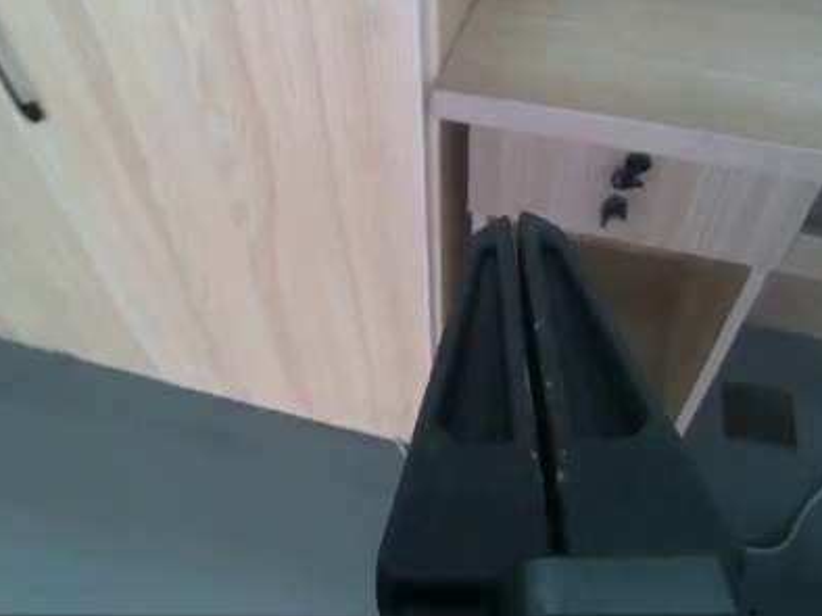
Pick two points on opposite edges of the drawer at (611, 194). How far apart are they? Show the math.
True size: about 26.6 cm
Edges: (471, 170), (800, 227)
Size in pixels = sqrt((800 - 471)^2 + (227 - 170)^2) = 334 px
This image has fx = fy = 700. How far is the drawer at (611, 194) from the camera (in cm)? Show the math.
Distance from the camera = focal length * true size / size in pixels = 700 * 26.6 / 334 = 55.7 cm
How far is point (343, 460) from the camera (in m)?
1.004
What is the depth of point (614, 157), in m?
0.542
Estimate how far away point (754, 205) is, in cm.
55.0
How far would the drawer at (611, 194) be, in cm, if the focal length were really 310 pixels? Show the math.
Distance from the camera = focal length * true size / size in pixels = 310 * 26.6 / 334 = 24.7 cm
